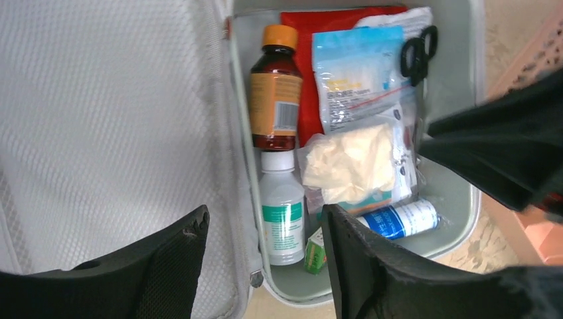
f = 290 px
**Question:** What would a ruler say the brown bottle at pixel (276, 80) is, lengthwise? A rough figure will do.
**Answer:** 4in.

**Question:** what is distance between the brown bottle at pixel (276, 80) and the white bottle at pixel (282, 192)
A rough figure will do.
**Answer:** 4in.

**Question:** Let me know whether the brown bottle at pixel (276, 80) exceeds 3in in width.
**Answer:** No.

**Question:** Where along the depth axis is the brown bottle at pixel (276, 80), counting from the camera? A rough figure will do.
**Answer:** 9in.

